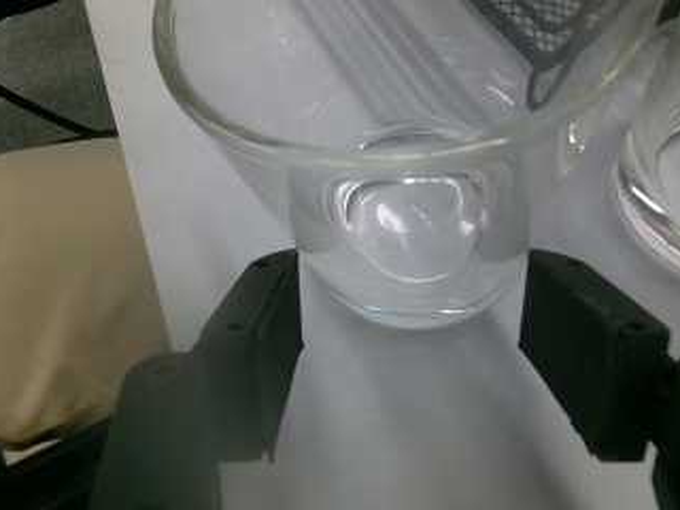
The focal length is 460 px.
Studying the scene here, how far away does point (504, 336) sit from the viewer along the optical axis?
12.1 centimetres

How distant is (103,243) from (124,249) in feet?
0.040

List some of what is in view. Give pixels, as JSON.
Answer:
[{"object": "clear glass", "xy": [404, 241]}]

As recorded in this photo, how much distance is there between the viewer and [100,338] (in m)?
0.267

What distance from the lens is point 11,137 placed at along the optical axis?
124.0 cm

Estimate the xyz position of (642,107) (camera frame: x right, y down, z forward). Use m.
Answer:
(0.097, -0.047, 0.141)

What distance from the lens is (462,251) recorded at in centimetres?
11.1

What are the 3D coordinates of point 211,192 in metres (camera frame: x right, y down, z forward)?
(-0.046, -0.022, 0.168)

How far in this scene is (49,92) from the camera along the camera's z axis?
128.4 cm

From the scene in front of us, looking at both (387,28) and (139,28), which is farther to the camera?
(139,28)

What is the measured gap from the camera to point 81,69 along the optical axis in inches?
51.18

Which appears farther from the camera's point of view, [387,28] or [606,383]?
[387,28]

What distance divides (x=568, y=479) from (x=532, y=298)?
52mm

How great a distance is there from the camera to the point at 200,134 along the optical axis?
0.181 m

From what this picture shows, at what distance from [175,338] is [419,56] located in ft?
0.441

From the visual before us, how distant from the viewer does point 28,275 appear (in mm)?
260

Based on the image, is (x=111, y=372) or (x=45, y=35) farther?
(x=45, y=35)
